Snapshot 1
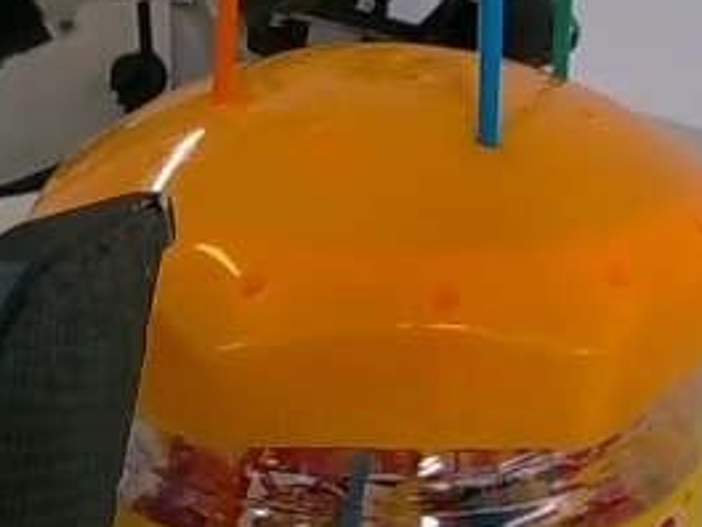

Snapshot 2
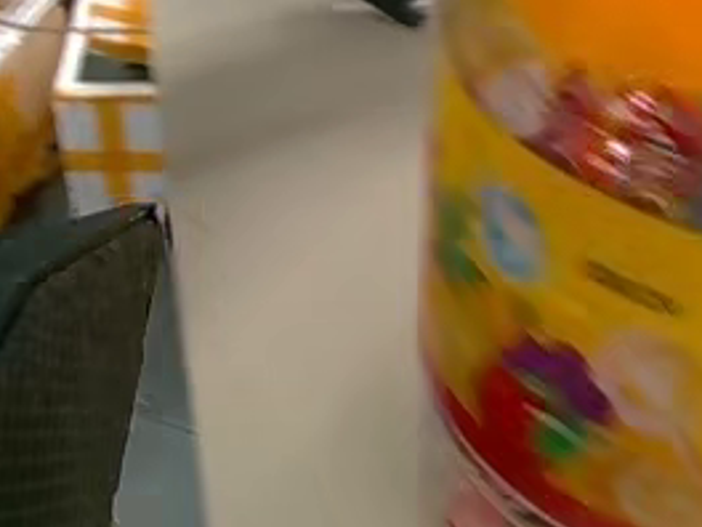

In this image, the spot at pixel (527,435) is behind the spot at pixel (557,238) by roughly 3 centimeters.
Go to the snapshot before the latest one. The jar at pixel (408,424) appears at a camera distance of 17 centimeters.
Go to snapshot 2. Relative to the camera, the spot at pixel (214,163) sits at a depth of 42 centimeters.
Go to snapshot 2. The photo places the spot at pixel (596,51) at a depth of 14 centimeters.
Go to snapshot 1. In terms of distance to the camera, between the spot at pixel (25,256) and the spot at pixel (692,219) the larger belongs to the spot at pixel (692,219).
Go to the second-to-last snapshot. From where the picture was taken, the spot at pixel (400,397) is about 17 centimeters away.
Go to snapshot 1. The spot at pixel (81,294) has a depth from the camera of 9 centimeters.
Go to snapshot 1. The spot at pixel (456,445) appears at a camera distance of 17 centimeters.
